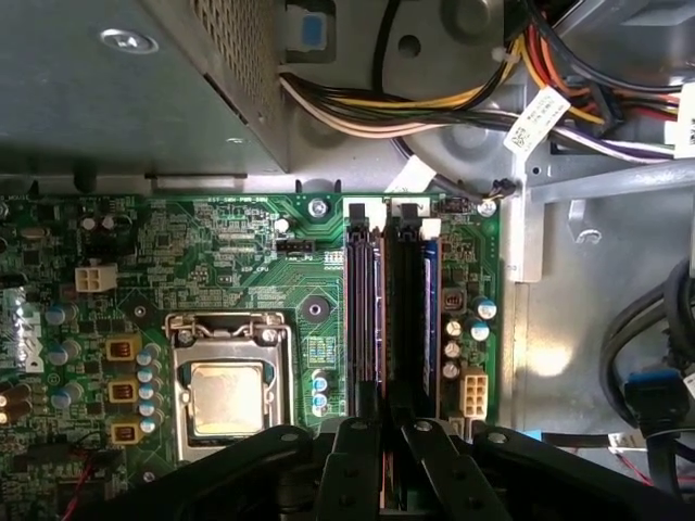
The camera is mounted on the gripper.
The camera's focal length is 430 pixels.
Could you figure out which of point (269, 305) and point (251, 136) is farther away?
point (269, 305)
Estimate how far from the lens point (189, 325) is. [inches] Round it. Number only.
7
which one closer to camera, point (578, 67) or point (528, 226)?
point (578, 67)
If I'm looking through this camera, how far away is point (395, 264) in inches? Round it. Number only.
7
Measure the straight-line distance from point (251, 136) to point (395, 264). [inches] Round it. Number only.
3
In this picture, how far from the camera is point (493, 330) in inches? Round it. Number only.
8
